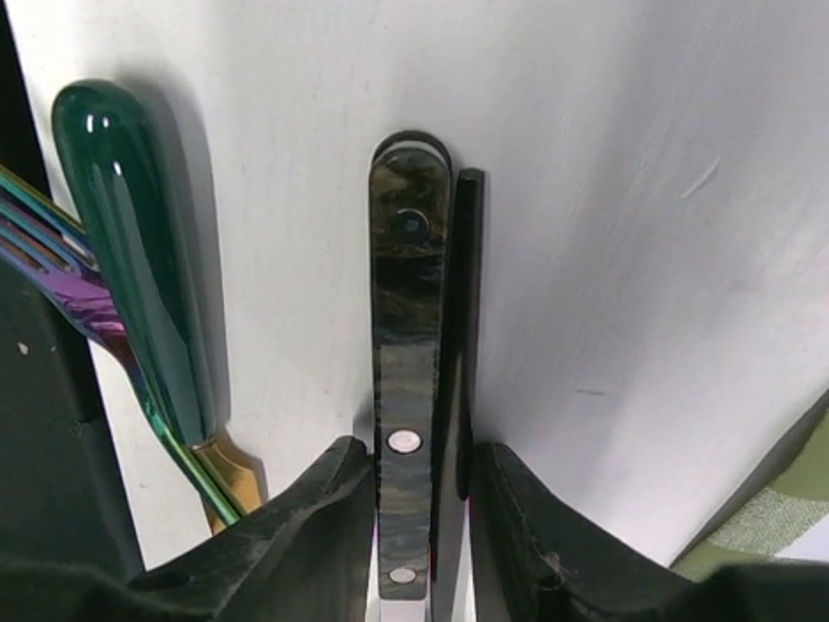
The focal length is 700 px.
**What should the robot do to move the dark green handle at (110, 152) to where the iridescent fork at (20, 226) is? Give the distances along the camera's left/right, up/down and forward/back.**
left: 2.4 cm, then down: 0.7 cm, then forward: 1.9 cm

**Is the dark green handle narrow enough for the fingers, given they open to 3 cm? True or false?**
true

